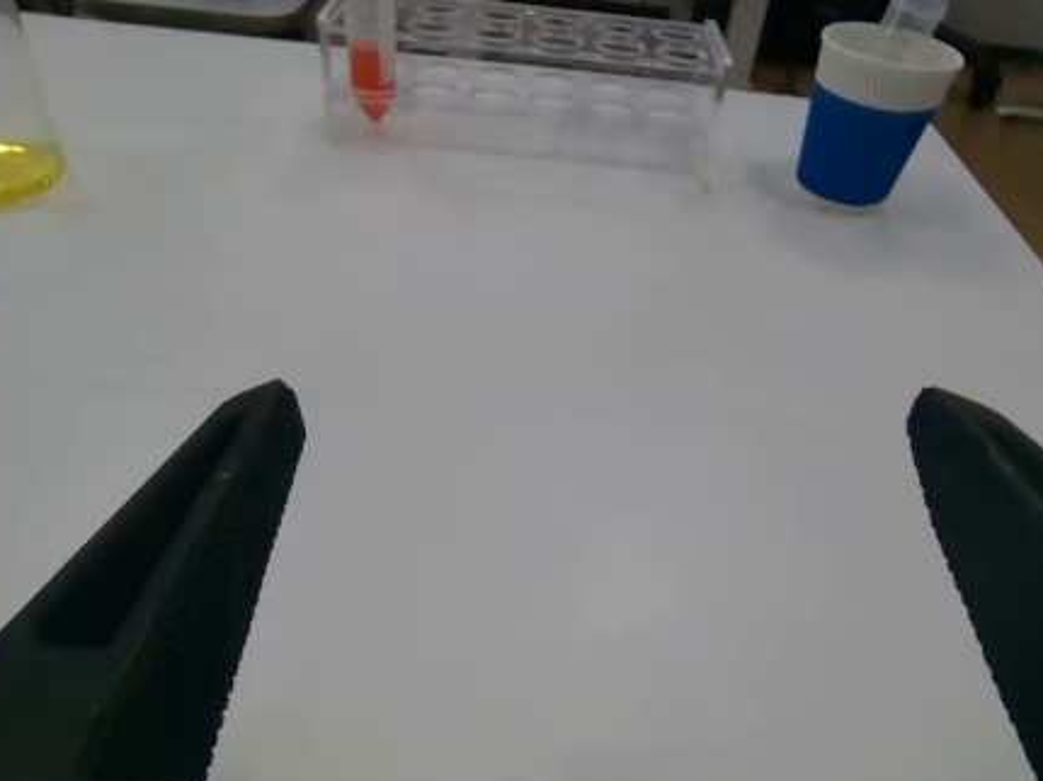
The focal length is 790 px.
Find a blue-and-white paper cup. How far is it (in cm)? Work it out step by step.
Pixel: (879, 93)
Edges: (811, 106), (926, 127)
Size in pixels = sqrt((926 - 811)^2 + (127 - 106)^2) = 117 px
Physical size ≈ 6.5 cm
Depth = focal length * physical size / size in pixels = 790 * 6.5 / 117 = 43.9 cm
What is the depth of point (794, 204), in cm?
48.9
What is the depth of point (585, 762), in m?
0.225
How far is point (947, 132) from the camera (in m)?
2.565
